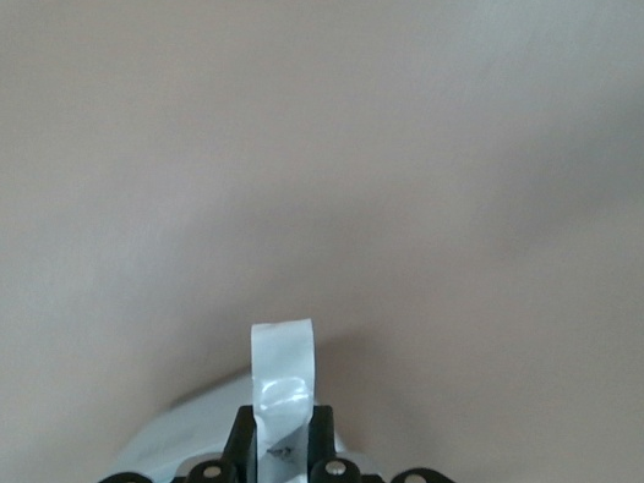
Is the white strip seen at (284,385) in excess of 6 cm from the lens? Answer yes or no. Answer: Yes.
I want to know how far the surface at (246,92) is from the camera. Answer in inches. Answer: ~12.5 in.
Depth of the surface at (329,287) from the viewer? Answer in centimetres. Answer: ~34.1 cm.
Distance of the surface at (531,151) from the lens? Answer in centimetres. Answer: ~29.6 cm.
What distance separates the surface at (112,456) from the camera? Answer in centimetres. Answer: ~41.3 cm.
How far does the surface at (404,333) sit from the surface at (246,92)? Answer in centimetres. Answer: ~19.9 cm.
